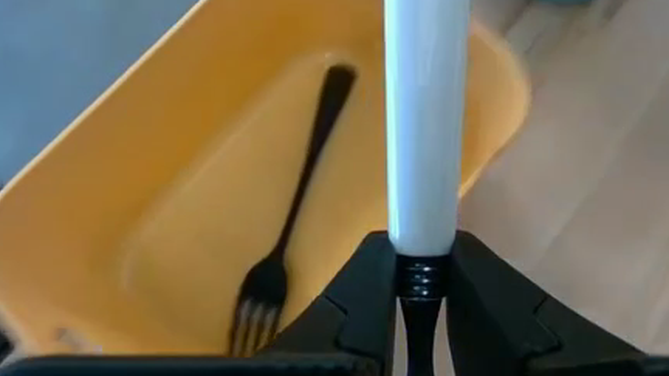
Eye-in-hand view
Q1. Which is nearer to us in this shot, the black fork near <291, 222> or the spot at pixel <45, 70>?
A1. The black fork near <291, 222>

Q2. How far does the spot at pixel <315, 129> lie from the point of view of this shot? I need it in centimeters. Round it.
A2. About 28 centimeters

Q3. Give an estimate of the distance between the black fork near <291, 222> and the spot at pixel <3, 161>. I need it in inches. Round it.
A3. About 50 inches

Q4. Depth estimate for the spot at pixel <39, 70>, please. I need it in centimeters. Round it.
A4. About 134 centimeters

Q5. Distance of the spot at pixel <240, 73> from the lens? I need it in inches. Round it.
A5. About 10 inches

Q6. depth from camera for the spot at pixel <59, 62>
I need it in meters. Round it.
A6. About 1.34 meters

